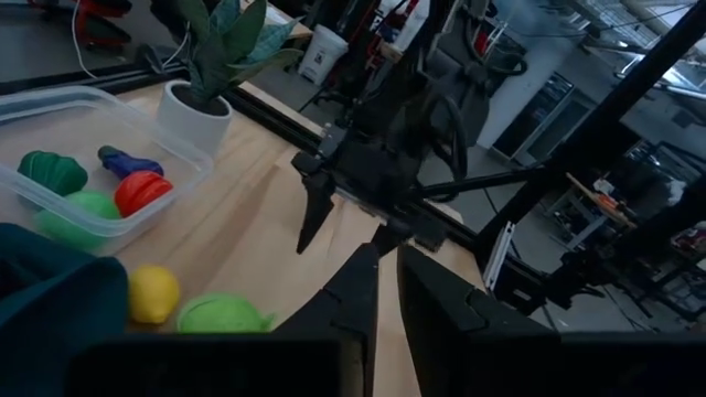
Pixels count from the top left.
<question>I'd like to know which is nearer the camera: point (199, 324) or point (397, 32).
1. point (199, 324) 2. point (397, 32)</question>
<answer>1.</answer>
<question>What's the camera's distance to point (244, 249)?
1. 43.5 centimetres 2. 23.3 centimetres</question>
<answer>1.</answer>
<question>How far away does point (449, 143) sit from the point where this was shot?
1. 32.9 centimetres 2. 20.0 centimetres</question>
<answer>1.</answer>
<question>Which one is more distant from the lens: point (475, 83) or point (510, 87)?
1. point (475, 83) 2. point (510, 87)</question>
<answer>2.</answer>
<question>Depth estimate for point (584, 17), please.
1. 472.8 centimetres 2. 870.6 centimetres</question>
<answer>1.</answer>
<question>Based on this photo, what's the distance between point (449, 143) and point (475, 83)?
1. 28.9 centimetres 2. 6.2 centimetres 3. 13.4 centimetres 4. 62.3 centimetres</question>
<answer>2.</answer>
